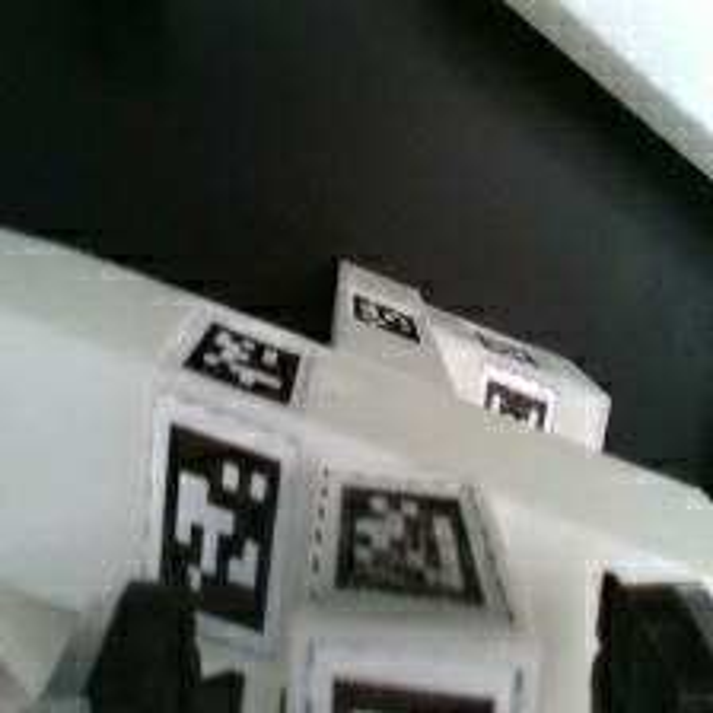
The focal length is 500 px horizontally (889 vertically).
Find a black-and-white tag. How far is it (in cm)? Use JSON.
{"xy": [221, 494], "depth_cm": 9.6}
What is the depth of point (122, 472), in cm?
9.5
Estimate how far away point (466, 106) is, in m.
0.18
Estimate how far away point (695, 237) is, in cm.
18.7
